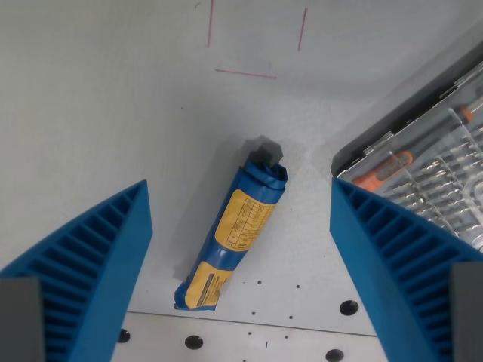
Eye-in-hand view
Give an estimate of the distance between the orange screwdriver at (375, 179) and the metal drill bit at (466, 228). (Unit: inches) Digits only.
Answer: 3.5
